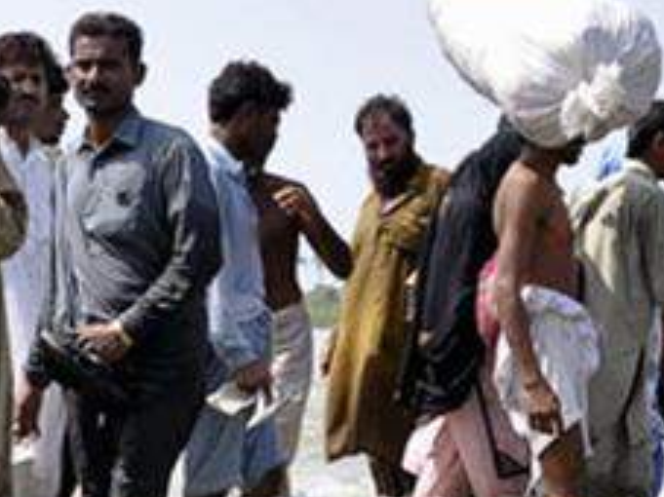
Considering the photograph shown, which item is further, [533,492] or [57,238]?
[533,492]

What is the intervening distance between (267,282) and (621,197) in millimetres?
1470

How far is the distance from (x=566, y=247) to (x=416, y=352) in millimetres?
676

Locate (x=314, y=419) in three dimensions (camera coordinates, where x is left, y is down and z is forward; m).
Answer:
(0.13, 1.24, 16.30)

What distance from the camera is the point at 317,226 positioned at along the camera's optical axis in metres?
8.52

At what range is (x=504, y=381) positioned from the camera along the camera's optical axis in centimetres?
738

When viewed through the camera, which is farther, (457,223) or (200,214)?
(457,223)

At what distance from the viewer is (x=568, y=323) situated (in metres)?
7.29

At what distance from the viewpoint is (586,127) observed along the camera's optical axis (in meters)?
7.26

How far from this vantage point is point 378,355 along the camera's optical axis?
326 inches

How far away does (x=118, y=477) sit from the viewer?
6331 mm

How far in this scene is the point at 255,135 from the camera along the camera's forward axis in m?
8.10

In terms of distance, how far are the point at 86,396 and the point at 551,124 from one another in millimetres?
1898

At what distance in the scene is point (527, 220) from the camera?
724 centimetres

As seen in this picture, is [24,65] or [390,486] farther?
[390,486]

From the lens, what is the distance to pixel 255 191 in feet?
27.8

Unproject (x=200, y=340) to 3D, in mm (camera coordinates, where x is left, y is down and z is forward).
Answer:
(375, 263, 6398)

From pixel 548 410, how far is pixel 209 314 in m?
1.14

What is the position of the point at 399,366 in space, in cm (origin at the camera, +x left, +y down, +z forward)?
(-25, 44, 830)

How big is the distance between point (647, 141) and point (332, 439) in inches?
63.4

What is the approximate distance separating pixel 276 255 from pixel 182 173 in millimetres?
2247
